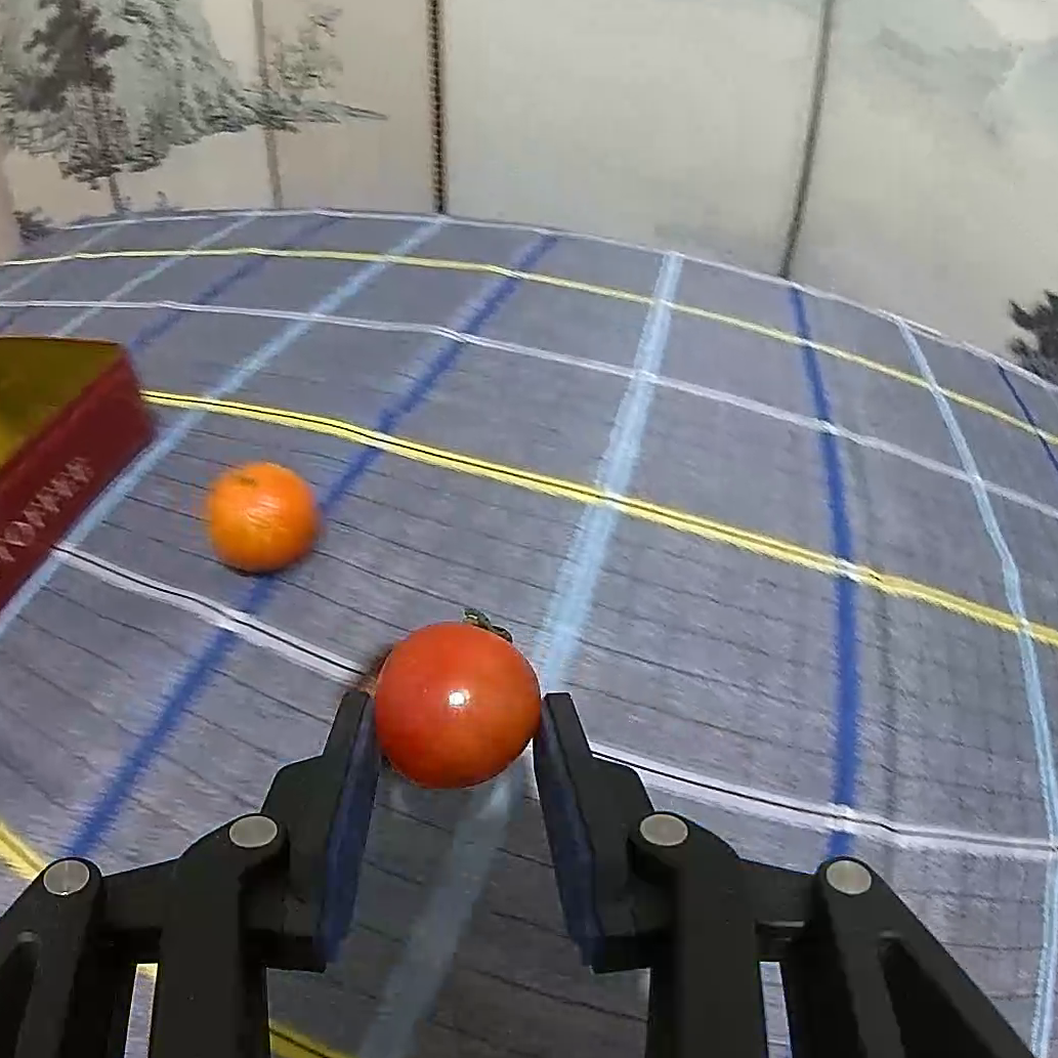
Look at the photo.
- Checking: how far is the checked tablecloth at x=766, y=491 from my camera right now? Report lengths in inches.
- 10.0in or so.
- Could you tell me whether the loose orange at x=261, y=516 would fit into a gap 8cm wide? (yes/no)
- yes
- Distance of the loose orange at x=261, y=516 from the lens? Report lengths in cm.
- Its depth is about 20.9cm.
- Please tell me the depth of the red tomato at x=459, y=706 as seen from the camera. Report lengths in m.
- 0.104m.
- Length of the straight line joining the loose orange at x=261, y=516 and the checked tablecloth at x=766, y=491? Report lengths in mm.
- Best guess: 211mm.
